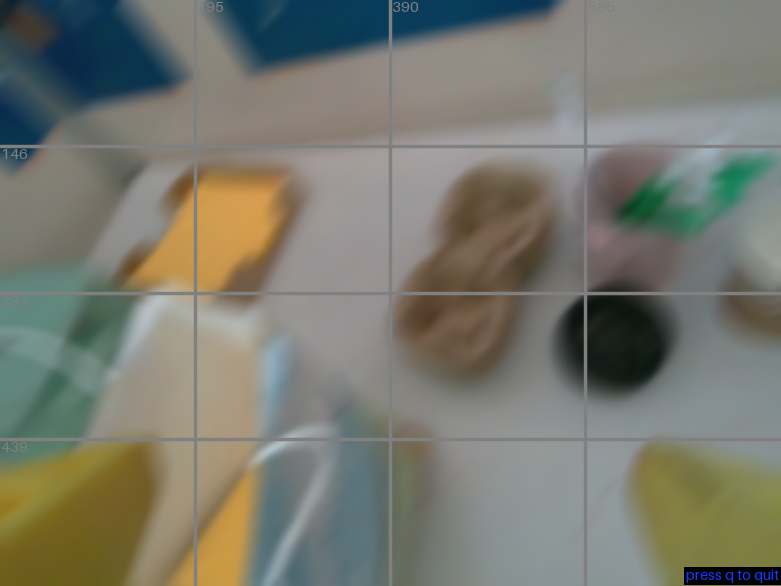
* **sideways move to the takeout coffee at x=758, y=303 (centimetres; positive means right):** 27.5
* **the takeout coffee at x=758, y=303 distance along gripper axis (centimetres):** 25.0
